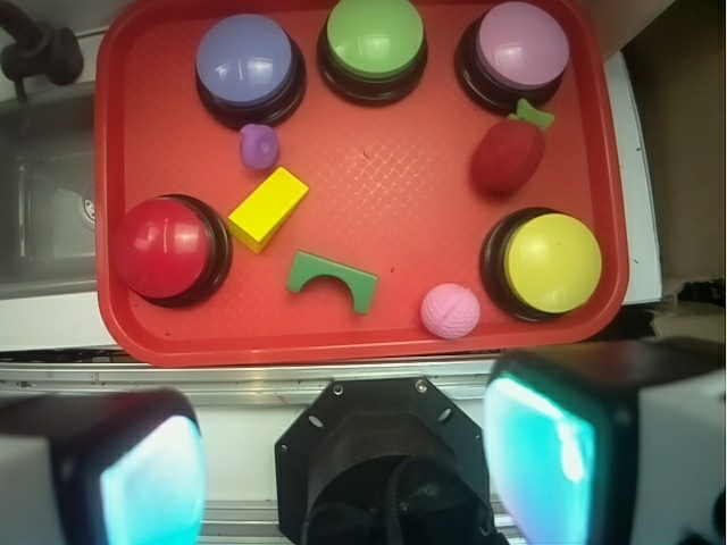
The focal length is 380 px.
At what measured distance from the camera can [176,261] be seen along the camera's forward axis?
0.855 feet

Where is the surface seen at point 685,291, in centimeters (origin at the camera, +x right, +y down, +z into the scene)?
(29.3, 1.1, 29.8)

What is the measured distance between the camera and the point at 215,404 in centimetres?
29.7

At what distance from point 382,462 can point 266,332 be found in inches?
5.39

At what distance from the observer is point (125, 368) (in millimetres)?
299

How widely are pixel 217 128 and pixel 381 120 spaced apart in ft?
0.43

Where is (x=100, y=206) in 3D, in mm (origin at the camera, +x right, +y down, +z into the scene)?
(-186, -55, 275)

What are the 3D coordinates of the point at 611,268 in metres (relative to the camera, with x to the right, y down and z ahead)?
(0.214, -0.008, 0.290)

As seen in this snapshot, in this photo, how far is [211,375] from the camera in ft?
0.97

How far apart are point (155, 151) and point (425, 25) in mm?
243

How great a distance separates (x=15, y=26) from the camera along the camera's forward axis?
9.23 inches

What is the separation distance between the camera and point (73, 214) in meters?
0.31

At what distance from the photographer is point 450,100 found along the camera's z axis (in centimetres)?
29.7

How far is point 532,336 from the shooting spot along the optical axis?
286mm

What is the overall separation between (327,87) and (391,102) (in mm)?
52

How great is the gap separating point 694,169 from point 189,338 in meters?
0.43

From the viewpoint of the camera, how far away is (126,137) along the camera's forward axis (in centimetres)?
29.1

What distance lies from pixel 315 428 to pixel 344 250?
131mm
